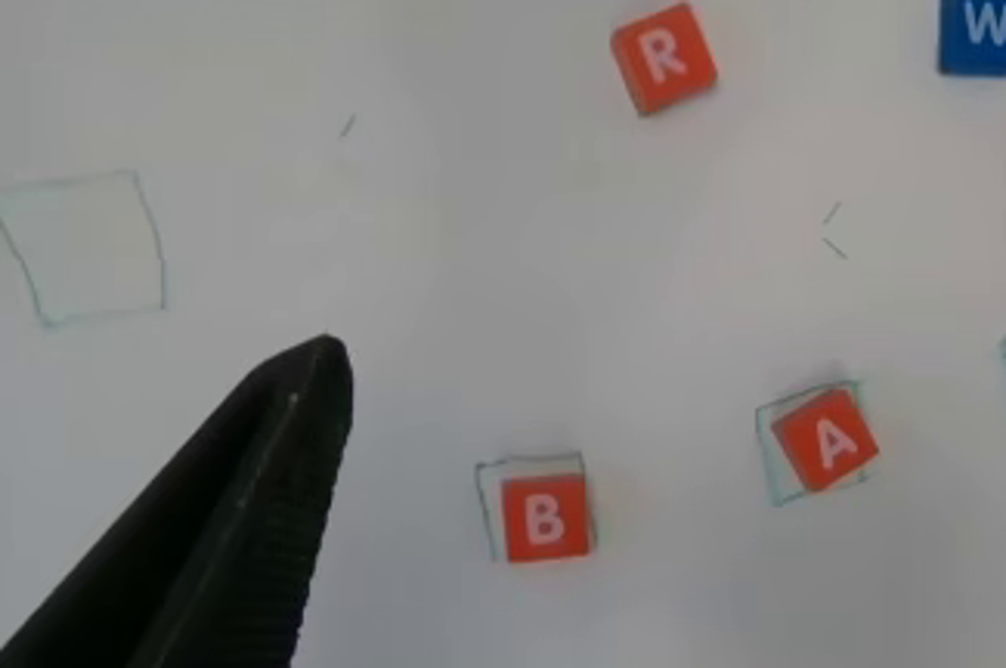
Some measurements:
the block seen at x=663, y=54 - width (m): 0.033
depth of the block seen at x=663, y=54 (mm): 362
